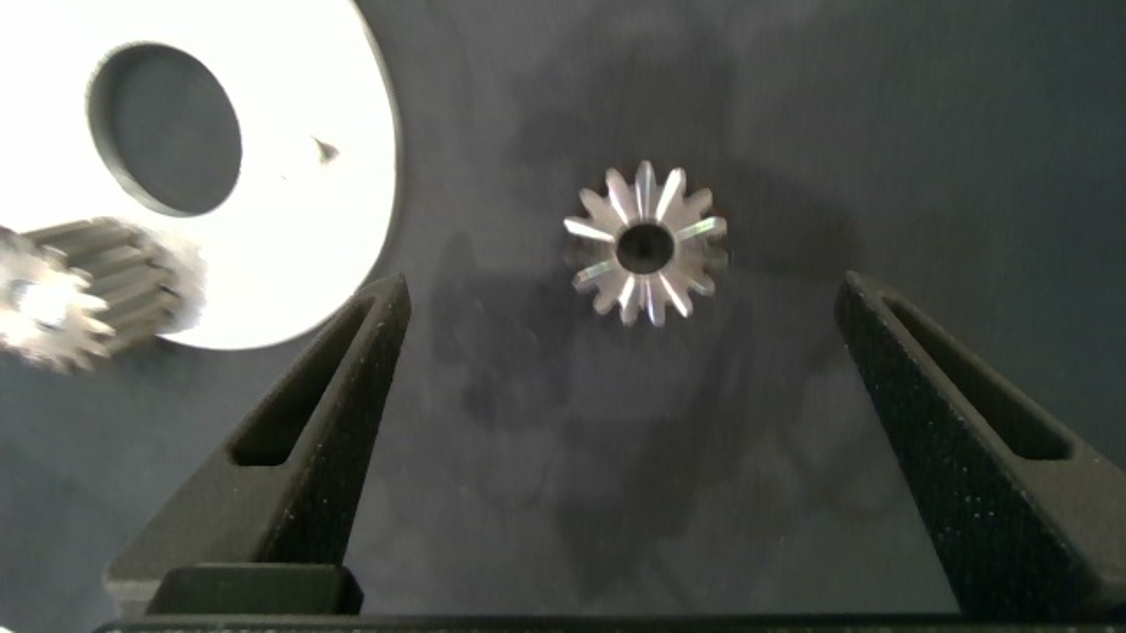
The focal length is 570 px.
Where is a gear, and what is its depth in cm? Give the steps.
Pixel: (646, 231)
Endpoints: (638, 172), (660, 323)
Size in the image = √((660 - 638)² + (323 - 172)²) = 153 px
Real size ≈ 4.1 cm
Depth = focal length · real size / size in the image = 570 · 4.1 / 153 = 15.3 cm
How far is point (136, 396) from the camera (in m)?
0.21
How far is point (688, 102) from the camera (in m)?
0.16
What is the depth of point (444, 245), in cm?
17.8
